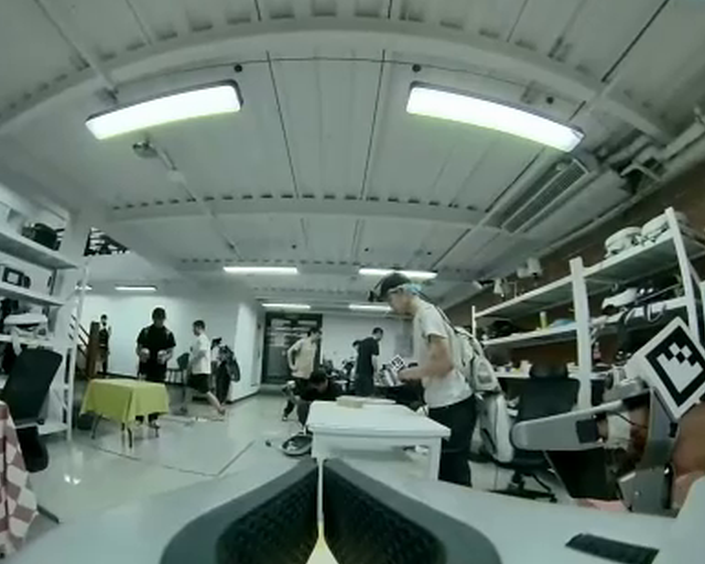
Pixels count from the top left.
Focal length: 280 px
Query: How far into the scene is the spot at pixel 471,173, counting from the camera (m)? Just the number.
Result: 2.81
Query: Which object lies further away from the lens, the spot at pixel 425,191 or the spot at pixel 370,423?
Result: spot at pixel 425,191
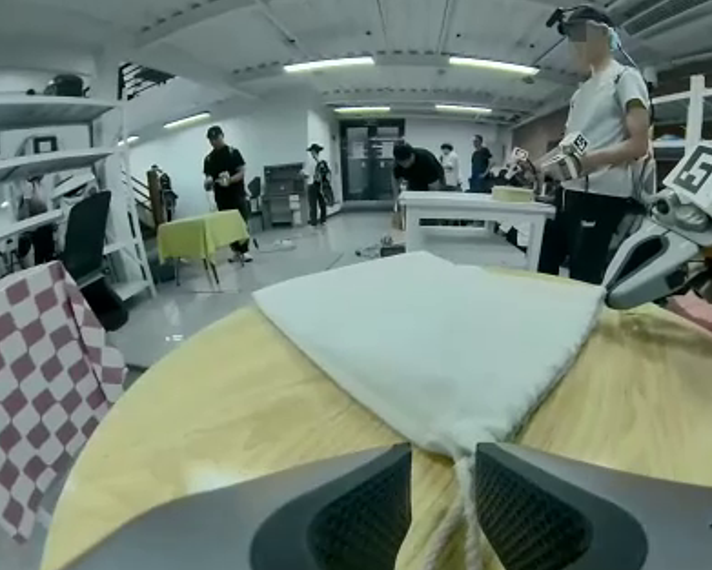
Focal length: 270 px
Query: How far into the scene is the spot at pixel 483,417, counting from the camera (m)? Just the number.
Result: 0.13
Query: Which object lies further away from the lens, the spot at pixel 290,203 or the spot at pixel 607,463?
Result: spot at pixel 290,203
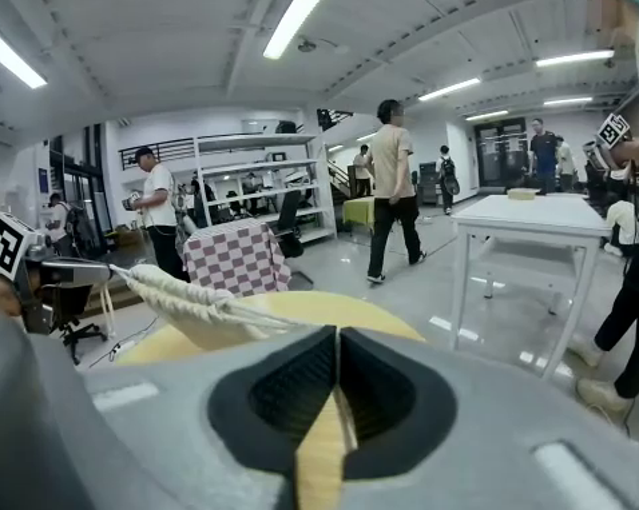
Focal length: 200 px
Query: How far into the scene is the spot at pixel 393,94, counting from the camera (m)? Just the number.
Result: 3.65
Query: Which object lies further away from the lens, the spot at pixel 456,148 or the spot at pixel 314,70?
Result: spot at pixel 456,148
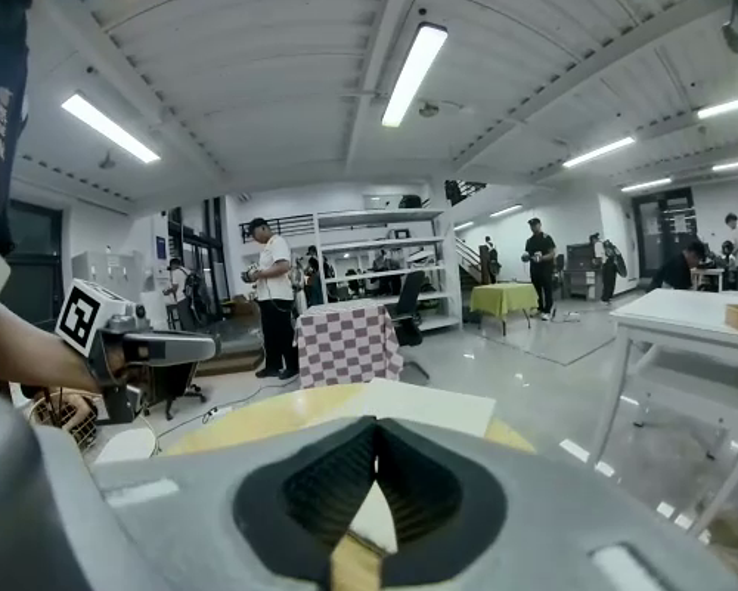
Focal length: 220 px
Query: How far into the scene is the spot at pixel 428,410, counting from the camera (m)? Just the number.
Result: 0.37
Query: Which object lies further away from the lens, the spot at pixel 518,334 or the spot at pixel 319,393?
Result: spot at pixel 518,334
